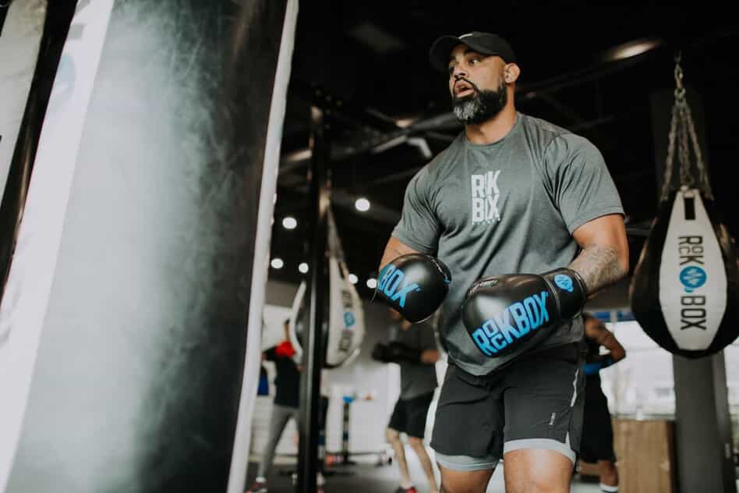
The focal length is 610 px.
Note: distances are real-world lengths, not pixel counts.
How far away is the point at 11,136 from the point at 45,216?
1130 mm

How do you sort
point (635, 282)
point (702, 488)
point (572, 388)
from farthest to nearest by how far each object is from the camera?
point (702, 488) > point (635, 282) > point (572, 388)

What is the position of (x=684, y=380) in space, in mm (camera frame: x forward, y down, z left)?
(4094, 890, -2094)

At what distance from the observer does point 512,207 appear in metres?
1.53

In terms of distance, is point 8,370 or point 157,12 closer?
point 8,370

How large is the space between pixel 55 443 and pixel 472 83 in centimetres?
138

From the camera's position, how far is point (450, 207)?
1.64m

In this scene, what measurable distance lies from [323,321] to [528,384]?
116 inches

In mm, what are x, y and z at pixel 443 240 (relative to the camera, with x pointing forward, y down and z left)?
(1683, -16, -204)

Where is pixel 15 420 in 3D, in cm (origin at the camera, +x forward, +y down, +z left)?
(51, 14, 30)

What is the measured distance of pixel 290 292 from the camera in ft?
34.4

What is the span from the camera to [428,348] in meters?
4.75

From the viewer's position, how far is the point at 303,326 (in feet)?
13.4

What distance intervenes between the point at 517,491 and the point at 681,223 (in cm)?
222

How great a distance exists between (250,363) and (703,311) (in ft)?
8.97

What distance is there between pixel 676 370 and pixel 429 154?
2651mm

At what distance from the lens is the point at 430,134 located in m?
4.71

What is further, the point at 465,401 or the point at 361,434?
the point at 361,434

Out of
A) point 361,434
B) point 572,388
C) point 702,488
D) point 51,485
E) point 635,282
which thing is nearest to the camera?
point 51,485

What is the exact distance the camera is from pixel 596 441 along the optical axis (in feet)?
11.8

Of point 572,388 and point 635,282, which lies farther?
point 635,282

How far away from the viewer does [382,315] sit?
1234cm

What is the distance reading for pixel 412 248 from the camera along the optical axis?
5.70ft
